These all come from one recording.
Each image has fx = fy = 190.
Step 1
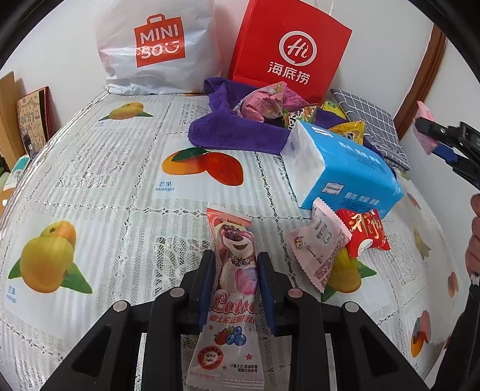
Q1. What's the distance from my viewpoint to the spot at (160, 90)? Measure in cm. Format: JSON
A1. {"estimate_cm": 31.2}

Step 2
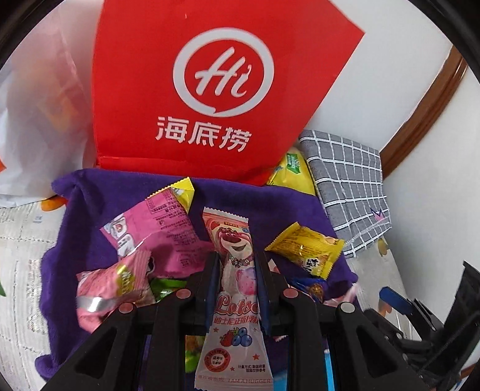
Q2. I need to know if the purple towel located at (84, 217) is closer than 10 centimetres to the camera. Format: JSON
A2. {"estimate": false}

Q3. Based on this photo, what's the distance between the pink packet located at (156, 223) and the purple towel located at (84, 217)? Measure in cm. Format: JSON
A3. {"estimate_cm": 9.7}

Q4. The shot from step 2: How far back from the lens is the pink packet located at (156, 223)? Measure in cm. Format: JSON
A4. {"estimate_cm": 12.7}

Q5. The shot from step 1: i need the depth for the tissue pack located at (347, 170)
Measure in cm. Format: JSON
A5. {"estimate_cm": 15.5}

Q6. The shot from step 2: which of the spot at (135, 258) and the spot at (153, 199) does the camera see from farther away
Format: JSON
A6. {"estimate": "spot at (153, 199)"}

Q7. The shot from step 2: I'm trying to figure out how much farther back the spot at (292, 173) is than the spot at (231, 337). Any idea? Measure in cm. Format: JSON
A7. {"estimate_cm": 21.2}

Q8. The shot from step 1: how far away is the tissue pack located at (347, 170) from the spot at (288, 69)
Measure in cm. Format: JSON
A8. {"estimate_cm": 30.8}

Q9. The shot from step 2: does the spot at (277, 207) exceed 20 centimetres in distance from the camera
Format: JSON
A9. {"estimate": true}

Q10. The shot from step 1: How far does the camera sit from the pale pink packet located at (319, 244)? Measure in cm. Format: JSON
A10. {"estimate_cm": 14.0}

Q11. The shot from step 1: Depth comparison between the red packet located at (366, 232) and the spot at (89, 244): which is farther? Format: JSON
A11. {"estimate": "red packet located at (366, 232)"}

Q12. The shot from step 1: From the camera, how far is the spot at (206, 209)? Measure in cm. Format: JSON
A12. {"estimate_cm": 14.2}

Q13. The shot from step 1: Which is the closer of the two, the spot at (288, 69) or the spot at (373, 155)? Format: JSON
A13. {"estimate": "spot at (373, 155)"}

